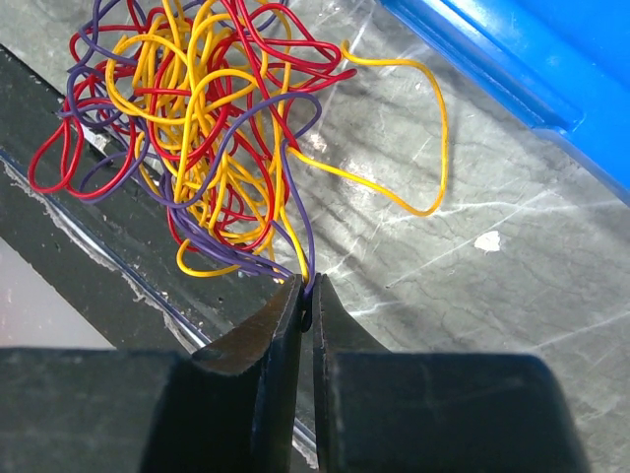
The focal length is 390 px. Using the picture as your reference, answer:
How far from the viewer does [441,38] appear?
0.124 m

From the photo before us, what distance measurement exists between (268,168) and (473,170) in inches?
3.37

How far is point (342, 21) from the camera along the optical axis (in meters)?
0.161

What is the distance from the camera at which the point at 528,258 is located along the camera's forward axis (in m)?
0.152

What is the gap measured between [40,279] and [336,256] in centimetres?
22.0

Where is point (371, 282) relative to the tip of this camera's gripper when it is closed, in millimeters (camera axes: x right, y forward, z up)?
(28, 29, -4)

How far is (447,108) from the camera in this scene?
152 millimetres

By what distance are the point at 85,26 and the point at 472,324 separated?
0.775 ft

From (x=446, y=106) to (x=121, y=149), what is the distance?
178 millimetres

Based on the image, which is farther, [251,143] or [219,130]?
[251,143]

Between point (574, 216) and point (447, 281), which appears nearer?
point (574, 216)

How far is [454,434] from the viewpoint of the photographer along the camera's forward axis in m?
0.029

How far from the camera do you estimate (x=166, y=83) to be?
0.166 metres

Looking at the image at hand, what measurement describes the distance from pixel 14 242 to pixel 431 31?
0.300m

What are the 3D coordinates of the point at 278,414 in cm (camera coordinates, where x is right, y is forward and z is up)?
(-0.8, 6.5, -3.0)

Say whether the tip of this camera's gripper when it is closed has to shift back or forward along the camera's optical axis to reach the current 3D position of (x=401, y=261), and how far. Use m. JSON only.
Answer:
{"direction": "forward", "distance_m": 0.022}

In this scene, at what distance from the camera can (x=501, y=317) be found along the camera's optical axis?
0.524ft

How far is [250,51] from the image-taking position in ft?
0.482

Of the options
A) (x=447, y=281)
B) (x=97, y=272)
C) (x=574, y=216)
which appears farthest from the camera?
(x=97, y=272)

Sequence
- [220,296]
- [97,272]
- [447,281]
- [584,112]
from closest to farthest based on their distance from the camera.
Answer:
[584,112] < [447,281] < [220,296] < [97,272]

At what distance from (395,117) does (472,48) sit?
0.184 ft

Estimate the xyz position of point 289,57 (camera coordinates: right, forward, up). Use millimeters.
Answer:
(-13, 148, 68)

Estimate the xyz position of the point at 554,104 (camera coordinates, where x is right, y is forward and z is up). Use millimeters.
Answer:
(56, 93, 32)

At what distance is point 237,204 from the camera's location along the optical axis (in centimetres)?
19.0

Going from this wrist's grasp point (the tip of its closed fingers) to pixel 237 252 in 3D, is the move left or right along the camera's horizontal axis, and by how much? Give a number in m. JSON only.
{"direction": "left", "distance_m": 0.035}

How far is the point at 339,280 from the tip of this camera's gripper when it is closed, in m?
0.038

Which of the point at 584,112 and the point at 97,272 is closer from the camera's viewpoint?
the point at 584,112
